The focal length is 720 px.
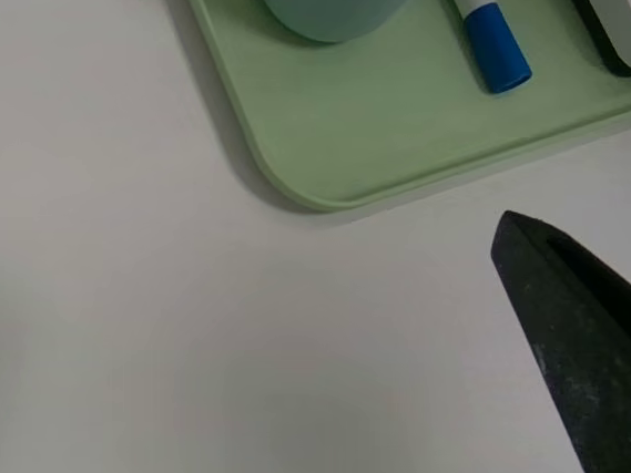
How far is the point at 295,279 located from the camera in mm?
288

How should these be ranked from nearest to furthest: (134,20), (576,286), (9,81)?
(576,286), (9,81), (134,20)

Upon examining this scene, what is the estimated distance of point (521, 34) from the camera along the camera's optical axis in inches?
14.57

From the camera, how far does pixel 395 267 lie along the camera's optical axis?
1.008ft

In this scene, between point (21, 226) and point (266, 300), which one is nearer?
point (21, 226)

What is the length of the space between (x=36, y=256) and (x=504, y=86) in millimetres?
221

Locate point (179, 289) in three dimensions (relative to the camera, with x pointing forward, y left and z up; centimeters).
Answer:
(26.8, 5.2, -2.0)

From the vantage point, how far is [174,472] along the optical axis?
0.248m

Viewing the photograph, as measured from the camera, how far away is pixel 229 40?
0.307m

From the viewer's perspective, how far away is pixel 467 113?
13.53 inches

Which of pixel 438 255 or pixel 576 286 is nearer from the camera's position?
pixel 576 286

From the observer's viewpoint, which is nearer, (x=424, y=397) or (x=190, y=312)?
(x=190, y=312)

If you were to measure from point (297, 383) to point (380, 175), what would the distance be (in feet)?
0.320

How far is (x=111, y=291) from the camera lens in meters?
0.258

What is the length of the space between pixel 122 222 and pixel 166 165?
0.030 metres

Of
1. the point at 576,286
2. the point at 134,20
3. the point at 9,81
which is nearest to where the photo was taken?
the point at 576,286

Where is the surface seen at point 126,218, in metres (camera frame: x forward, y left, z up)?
(0.268, 0.073, 0.007)

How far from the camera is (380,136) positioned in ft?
1.057

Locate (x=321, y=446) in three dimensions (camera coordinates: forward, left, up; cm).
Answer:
(27.2, -0.1, -7.9)

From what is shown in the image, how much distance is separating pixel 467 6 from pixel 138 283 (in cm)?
20.0

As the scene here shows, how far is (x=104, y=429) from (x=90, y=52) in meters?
0.150

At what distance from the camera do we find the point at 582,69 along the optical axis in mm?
377

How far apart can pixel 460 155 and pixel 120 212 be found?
155 mm
